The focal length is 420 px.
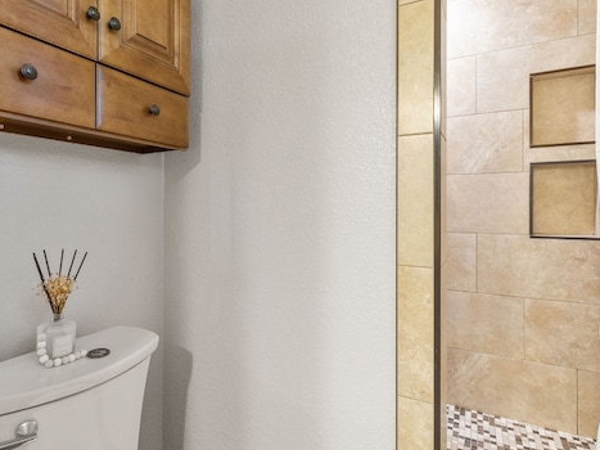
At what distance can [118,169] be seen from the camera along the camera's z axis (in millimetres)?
1133

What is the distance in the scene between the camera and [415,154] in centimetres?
90

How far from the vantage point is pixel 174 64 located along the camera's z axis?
3.42 ft

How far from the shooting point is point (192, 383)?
1222 millimetres

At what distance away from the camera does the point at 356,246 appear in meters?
0.97

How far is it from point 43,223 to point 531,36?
229 cm

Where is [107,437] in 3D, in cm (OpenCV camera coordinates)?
(-42, 46, 89)

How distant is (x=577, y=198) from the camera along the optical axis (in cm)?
210

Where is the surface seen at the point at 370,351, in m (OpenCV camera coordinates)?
(0.16, 0.28, 0.96)

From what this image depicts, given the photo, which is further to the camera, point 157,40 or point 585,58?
point 585,58

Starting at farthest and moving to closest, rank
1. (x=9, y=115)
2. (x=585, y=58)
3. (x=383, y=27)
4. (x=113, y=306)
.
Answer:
(x=585, y=58) → (x=113, y=306) → (x=383, y=27) → (x=9, y=115)

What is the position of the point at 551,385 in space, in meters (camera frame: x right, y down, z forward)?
(1.19, 0.76, 2.12)

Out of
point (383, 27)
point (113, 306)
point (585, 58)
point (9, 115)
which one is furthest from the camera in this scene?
point (585, 58)

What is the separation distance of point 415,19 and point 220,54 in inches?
21.0

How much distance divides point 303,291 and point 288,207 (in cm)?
21

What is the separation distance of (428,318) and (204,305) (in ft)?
2.02

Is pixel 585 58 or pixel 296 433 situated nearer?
pixel 296 433

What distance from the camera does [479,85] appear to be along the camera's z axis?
2.25m

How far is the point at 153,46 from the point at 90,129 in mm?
273

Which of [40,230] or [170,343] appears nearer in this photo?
[40,230]

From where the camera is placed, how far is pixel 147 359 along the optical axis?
97cm

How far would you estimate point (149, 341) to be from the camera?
0.98 metres

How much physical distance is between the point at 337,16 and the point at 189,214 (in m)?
0.66
